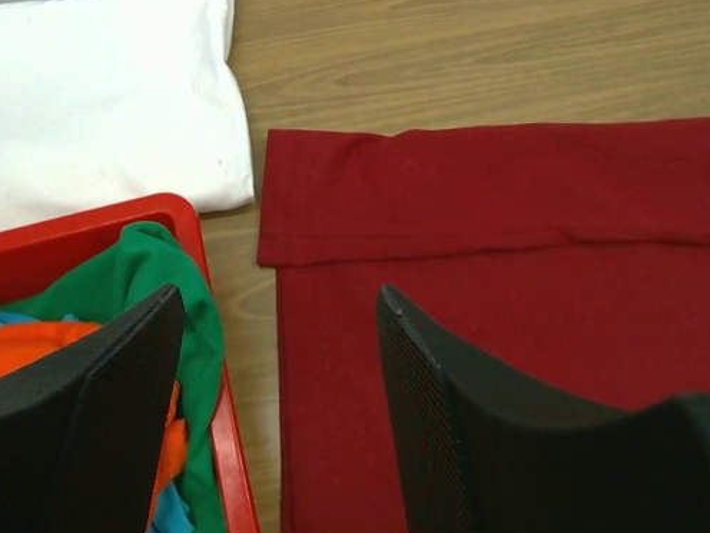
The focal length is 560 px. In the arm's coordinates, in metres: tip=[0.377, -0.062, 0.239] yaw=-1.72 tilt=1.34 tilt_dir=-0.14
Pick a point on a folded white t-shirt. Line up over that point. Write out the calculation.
Folded white t-shirt: at (67, 106)
Going straight down, the gripper lands at: (306, 419)
Offset right in the image ≈ -0.177 m
Offset up in the image ≈ 0.219 m
Image right, in the arm's axes = (cos(yaw), sin(yaw)) = (cos(-1.72), sin(-1.72)) = (-0.149, -0.989)
Image up, in the arm's axes = (-sin(yaw), cos(yaw)) = (0.989, -0.149)
Move = offset right * image right + offset up * image up = -0.177 * (-0.149, -0.989) + 0.219 * (0.989, -0.149) = (0.243, 0.142) m
Target = tip + move = (0.377, -0.062) + (0.243, 0.142) = (0.620, 0.080) m
Length of the move = sqrt(0.243^2 + 0.142^2) = 0.281 m
Lined up before the move (within 0.02 m)? 0.281 >= 0.02, so no
